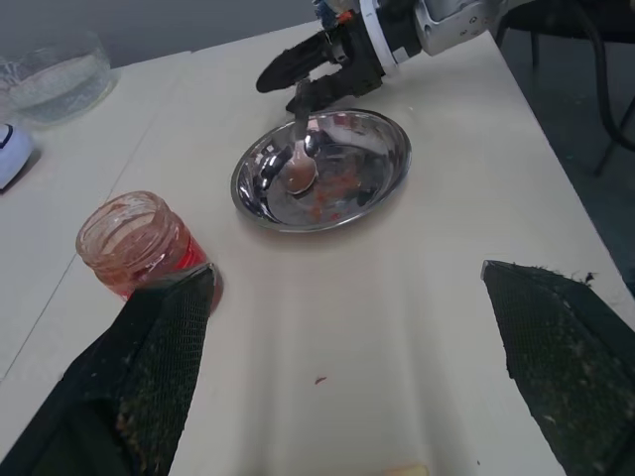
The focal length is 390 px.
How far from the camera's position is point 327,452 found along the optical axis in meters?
0.191

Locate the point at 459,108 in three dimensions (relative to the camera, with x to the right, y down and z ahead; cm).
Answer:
(12.5, -11.5, 33.9)

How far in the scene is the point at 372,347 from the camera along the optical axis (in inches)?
8.72

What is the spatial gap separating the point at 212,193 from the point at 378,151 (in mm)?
148

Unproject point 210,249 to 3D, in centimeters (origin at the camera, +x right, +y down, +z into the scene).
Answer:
(-8.2, 0.7, 30.4)

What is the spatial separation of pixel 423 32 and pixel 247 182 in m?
0.179

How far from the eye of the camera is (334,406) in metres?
0.206

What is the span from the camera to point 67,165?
45.4 centimetres

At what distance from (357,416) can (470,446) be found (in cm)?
5.4

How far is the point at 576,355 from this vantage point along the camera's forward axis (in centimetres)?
6.6

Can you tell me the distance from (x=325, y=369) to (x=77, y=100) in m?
0.526

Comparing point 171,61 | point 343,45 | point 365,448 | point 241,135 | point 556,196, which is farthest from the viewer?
point 171,61

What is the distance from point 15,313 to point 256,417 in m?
0.236

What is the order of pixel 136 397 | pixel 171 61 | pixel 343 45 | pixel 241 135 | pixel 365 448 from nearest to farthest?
pixel 136 397 → pixel 365 448 → pixel 343 45 → pixel 241 135 → pixel 171 61

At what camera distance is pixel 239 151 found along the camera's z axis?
14.88 inches

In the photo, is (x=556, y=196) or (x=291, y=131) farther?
(x=291, y=131)

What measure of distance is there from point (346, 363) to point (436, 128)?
0.703ft

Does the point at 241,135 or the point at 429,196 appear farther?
the point at 241,135

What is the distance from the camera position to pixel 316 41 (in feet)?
1.051

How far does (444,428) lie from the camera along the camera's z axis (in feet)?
0.606

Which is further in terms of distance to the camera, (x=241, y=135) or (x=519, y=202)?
(x=241, y=135)

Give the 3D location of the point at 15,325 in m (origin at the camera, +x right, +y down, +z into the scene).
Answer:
(-0.236, 0.067, 0.304)

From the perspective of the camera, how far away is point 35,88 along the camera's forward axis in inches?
20.25
